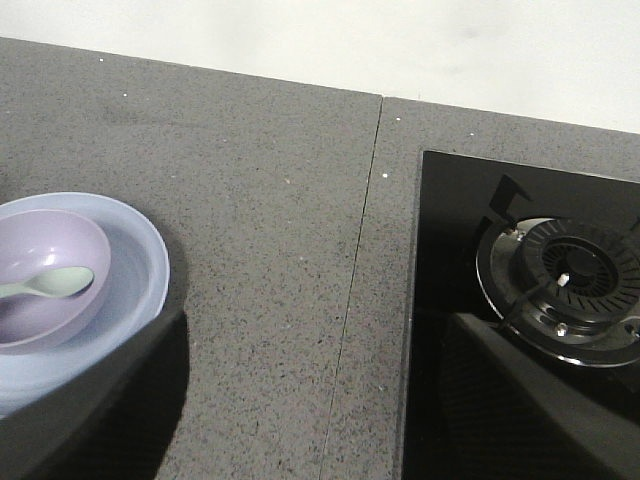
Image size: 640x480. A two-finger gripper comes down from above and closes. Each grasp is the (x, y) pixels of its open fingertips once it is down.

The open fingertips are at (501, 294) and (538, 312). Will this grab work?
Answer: Yes

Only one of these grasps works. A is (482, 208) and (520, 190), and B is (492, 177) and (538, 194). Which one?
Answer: A

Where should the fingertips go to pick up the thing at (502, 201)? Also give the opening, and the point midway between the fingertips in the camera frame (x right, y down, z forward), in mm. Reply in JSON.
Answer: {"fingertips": [[478, 196], [532, 205]], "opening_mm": 53, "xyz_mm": [190, -25, 512]}

